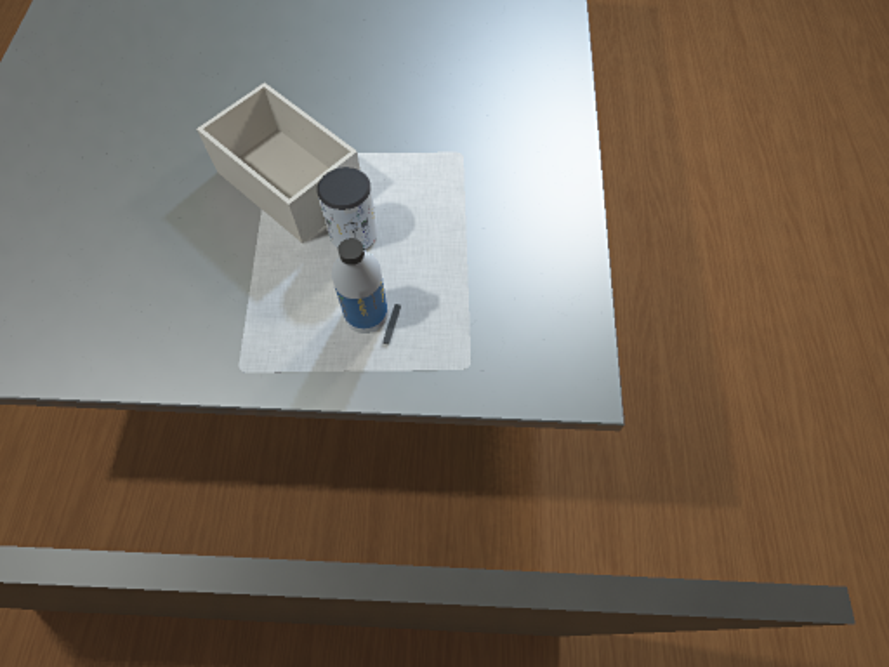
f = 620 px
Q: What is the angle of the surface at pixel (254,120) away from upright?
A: 0 deg
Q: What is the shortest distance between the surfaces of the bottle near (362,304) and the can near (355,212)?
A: 73 mm
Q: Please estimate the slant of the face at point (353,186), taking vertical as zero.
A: 90 deg
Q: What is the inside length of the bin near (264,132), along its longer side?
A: 193 mm
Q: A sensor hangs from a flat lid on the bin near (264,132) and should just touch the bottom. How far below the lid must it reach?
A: 87 mm
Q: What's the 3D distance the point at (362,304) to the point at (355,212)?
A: 138 mm
